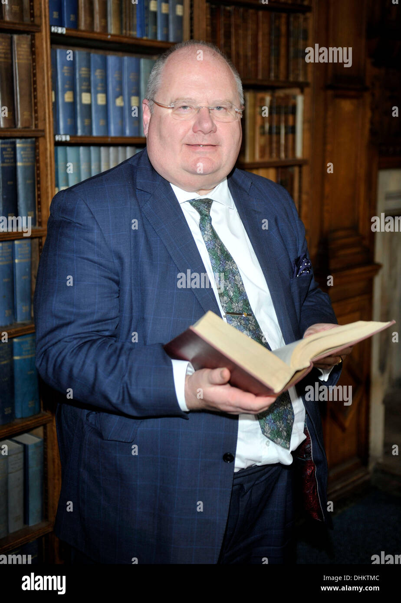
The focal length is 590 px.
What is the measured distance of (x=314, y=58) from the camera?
273 centimetres

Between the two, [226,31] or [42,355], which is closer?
[42,355]

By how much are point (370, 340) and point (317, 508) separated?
5.86ft

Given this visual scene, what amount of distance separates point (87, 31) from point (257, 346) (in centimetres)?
143

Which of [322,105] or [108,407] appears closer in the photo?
[108,407]

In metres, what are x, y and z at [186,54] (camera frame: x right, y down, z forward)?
(-0.03, -0.61, 1.46)

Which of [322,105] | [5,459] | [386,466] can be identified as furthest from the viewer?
[386,466]

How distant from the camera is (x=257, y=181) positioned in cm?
180

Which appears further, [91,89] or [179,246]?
[91,89]

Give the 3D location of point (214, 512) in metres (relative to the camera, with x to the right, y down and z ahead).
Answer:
(0.03, 0.50, 1.39)

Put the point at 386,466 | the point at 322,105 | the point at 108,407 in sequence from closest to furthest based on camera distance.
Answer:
the point at 108,407
the point at 322,105
the point at 386,466

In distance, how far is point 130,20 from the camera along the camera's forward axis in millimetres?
2141

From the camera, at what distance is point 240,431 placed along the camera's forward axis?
1429mm

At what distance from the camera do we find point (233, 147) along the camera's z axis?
59.6 inches

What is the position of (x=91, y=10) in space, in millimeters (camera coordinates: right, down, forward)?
(-379, -1012, 2037)

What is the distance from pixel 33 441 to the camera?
2.17m

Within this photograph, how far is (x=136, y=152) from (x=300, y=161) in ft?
2.78

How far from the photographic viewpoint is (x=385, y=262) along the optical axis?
3936 millimetres

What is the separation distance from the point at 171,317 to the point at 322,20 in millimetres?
2010

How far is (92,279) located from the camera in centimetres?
131

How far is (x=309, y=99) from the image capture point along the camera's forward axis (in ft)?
9.10

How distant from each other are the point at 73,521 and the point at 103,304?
0.58 meters

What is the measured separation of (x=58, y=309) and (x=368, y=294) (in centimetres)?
228
